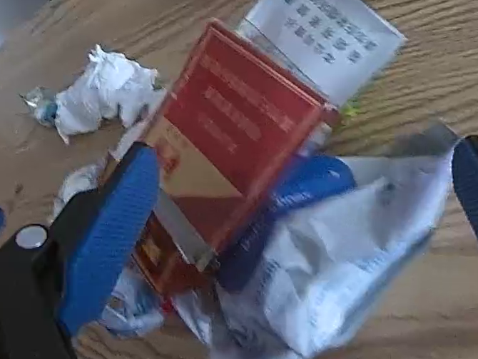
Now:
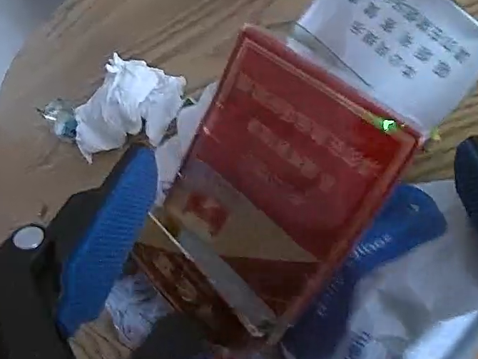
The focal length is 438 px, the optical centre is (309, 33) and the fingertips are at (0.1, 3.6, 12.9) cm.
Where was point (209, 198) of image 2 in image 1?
[167, 148]
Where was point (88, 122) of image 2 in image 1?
[68, 106]
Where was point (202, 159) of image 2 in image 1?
[167, 117]
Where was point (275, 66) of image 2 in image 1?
[230, 49]
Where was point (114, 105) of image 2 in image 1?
[93, 91]
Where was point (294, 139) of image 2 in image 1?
[236, 102]
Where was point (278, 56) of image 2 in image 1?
[233, 42]
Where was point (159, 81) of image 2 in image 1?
[135, 72]
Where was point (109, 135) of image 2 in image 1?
[87, 119]
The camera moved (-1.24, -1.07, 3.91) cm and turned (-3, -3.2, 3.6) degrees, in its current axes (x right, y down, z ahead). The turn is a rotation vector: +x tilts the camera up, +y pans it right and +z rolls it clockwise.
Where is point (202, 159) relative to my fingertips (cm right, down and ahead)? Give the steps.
In image 1: (167, 117)
Lens distortion: small
Without the rotation = (167, 117) rotated by (3, 3.2, -3.6) degrees = (199, 100)
Shift in y = 100 − 159 = -59 px
Pixels from centre = 100 − 33 = 67 px
Depth = (focal length × move down − pixels from centre × move ahead) / shift = (438 × (-1.07) − 67 × 3.91) / (-59) = (-468.66 − 261.97) / (-59) = -730.63 / (-59) = 12.4 cm
Right of the camera ≈ -3.2 cm
Down from the camera ≈ 3.8 cm
Offset = (right, down, depth) − fingertips = (-3.2, 3.8, 12.4) − (0.1, 3.6, 12.9) = (-3.3, 0.2, -0.5) cm
Between the fingers? maybe
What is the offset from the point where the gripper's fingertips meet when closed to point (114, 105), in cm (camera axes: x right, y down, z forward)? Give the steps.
In image 1: (93, 91)
Lens distortion: large, but it has little effect on this depth
Without the rotation = (93, 91) rotated by (3, 3.2, -3.6) degrees = (127, 79)
Shift in y = 79 − 105 = -26 px
Pixels from centre = 79 − 33 = 46 px
Depth = (focal length × move down − pixels from centre × move ahead) / shift = (438 × (-1.07) − 46 × 3.91) / (-26) = (-468.66 − 179.86) / (-26) = -648.52 / (-26) = 24.9 cm
Right of the camera ≈ -12.1 cm
Down from the camera ≈ 4.4 cm
Offset = (right, down, depth) − fingertips = (-12.1, 4.4, 24.9) − (0.1, 3.6, 12.9) = (-12.2, 0.8, 12.0) cm
Between the fingers? no
